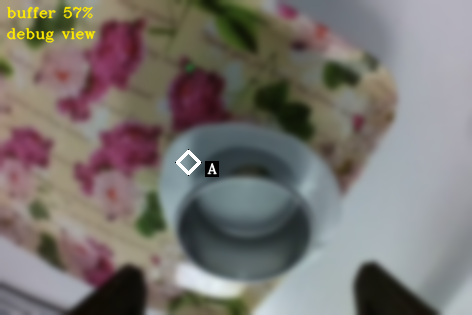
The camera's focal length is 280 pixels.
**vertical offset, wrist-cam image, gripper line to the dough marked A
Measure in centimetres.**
1.1 centimeters up

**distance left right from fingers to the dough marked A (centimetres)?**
3.5 centimeters left

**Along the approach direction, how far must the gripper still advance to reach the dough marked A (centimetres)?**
6.4 centimeters

